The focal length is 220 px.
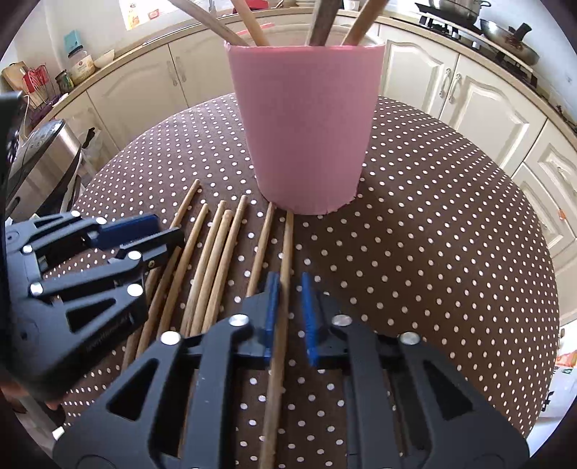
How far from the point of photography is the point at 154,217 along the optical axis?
0.459 ft

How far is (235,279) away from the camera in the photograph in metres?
0.134

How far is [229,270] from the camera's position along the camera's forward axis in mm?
138

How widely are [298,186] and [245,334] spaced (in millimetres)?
88

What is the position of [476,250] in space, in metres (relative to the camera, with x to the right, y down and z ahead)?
(0.148, 0.022, 0.129)

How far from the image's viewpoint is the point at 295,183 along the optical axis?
0.426ft

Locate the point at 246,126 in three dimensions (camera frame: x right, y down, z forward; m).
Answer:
(-0.024, -0.053, 0.113)

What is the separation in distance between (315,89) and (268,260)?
0.338 feet

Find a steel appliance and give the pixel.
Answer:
(47,154)

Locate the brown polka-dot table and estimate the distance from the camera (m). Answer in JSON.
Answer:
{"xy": [432, 235], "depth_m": 0.141}

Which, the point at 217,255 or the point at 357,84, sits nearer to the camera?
the point at 357,84

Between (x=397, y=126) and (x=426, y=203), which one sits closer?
(x=426, y=203)

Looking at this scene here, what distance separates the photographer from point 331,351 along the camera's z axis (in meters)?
0.068

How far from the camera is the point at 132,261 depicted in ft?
0.308

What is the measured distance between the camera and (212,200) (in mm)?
169

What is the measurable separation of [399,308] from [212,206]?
15.1 cm

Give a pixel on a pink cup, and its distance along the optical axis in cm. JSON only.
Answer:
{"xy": [307, 126], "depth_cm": 9.3}

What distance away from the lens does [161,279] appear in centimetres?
13.2

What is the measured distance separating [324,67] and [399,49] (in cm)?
105.2

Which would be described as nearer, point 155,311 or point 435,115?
point 155,311
